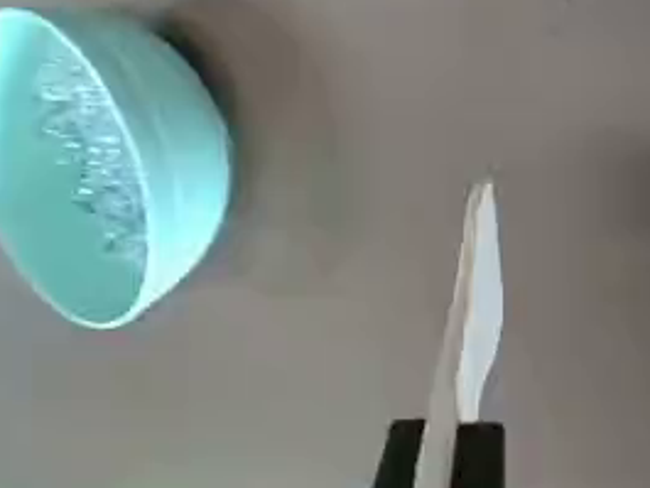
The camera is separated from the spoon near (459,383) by seventeen centimetres.
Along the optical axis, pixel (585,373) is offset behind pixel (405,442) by thirty-four centimetres.
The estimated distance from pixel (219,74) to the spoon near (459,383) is forty-seven centimetres.
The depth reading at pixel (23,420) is one hundred four centimetres.
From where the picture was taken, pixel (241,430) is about seventy-five centimetres away.
